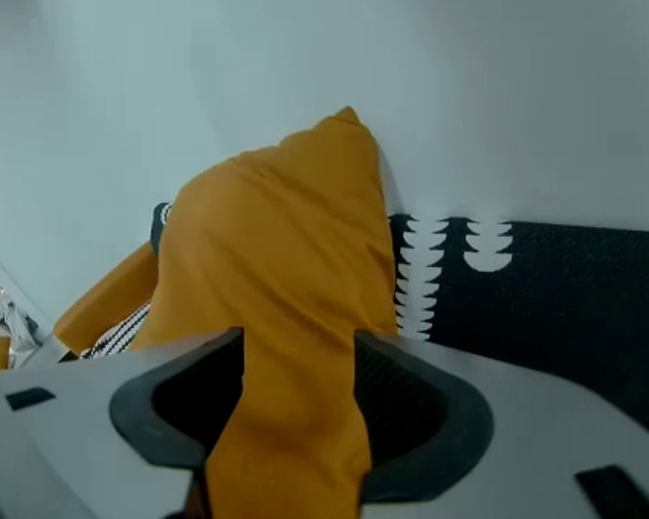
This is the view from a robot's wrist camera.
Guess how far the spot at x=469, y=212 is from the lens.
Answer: 24.4 cm
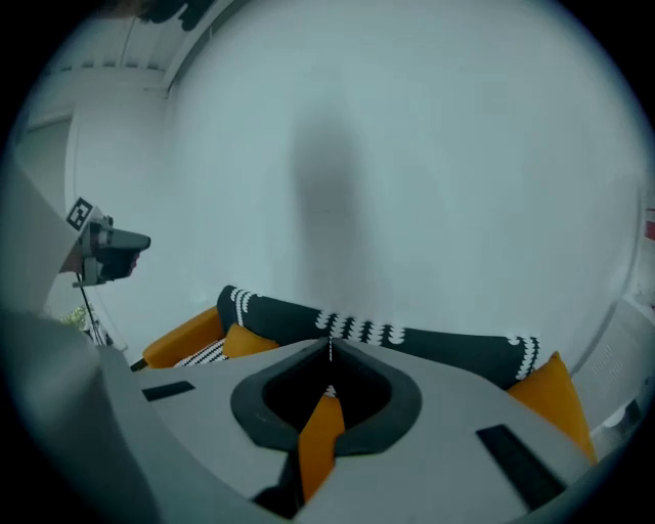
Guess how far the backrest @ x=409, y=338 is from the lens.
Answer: 42.7 cm
